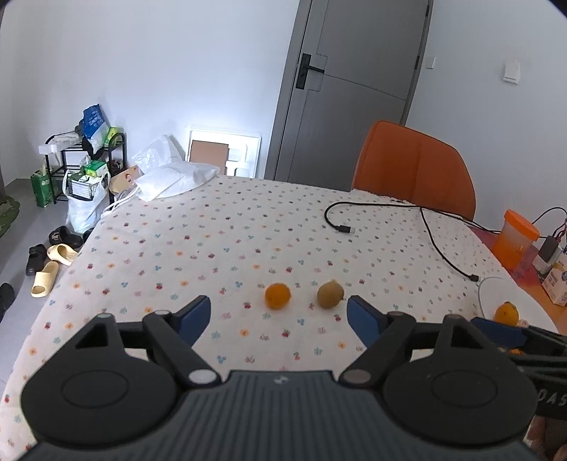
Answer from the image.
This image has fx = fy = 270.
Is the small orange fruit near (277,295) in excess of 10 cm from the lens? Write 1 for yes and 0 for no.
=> 1
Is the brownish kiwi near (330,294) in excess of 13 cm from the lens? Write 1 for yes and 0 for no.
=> 1
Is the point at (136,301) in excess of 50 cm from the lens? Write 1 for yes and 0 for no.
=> 0
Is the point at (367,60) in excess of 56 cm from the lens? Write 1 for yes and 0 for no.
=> 1
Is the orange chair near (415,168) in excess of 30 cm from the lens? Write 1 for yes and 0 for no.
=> 1
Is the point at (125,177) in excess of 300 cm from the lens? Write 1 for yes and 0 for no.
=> 0
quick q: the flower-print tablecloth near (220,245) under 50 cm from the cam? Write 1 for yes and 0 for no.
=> 1
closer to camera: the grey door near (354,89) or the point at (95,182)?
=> the point at (95,182)
